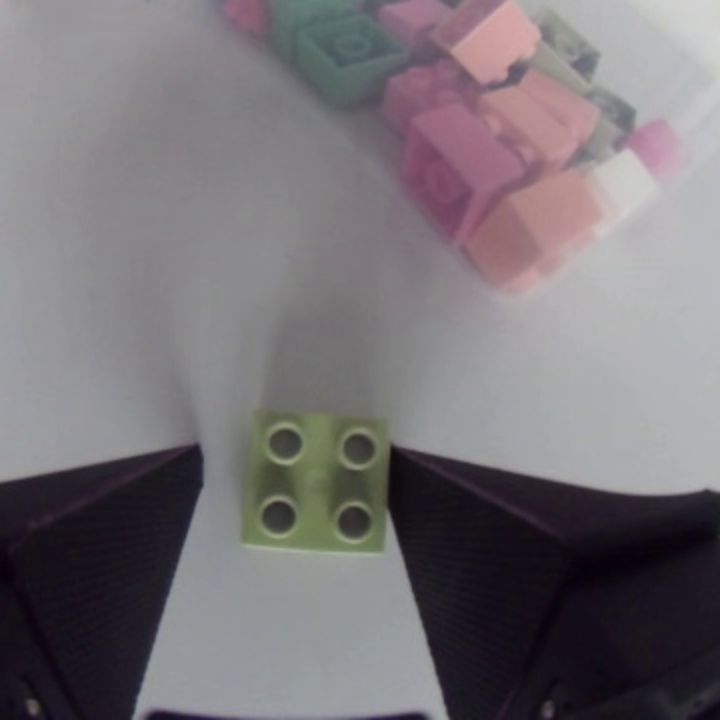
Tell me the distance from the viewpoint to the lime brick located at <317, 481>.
9.5 cm
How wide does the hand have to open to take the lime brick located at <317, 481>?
3.1 cm
